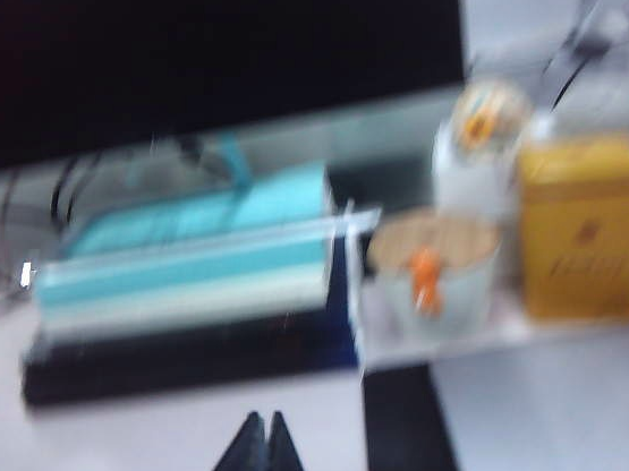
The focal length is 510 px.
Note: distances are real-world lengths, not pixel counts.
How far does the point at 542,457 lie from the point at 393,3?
0.339 meters

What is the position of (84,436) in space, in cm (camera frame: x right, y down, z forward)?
(-18.3, 16.0, 41.8)

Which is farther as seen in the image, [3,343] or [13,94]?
[3,343]

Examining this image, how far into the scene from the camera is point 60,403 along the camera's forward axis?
44.8 cm

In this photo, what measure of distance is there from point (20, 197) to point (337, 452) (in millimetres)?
511

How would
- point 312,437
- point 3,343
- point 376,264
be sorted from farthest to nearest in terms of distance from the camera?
point 3,343, point 376,264, point 312,437

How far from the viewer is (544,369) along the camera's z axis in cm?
35.4

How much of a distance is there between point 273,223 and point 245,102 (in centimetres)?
11.1

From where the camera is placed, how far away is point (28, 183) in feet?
2.068

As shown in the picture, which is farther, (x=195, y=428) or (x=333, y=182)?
(x=333, y=182)

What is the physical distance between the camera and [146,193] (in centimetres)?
60.8

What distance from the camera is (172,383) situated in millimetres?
436

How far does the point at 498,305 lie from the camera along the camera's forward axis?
18.31 inches

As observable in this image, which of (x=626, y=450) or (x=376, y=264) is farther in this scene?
(x=376, y=264)

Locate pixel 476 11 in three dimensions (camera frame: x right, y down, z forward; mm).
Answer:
(195, -270, 614)

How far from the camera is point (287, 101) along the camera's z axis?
0.440m

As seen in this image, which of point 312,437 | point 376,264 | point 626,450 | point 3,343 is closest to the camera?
point 626,450

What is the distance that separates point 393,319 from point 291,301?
103 mm

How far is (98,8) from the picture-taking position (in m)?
0.405

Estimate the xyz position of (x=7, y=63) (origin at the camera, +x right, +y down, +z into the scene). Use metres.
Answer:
(-0.252, -0.141, 0.423)

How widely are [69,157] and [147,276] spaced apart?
0.425 feet

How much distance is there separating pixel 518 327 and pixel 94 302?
0.361 m

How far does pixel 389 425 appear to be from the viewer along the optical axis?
1.196 ft
